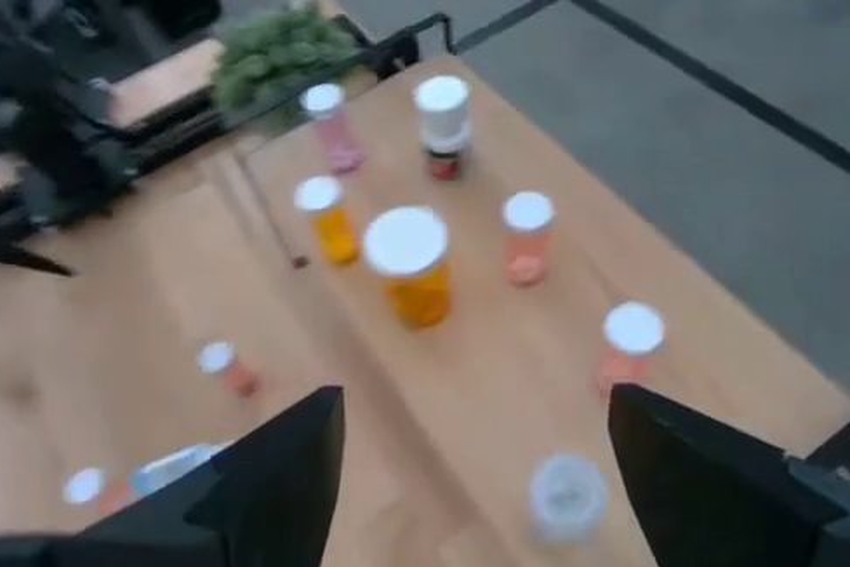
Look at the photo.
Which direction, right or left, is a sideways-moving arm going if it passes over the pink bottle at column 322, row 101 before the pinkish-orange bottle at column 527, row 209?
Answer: right
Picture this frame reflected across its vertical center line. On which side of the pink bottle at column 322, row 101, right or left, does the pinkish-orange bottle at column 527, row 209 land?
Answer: left
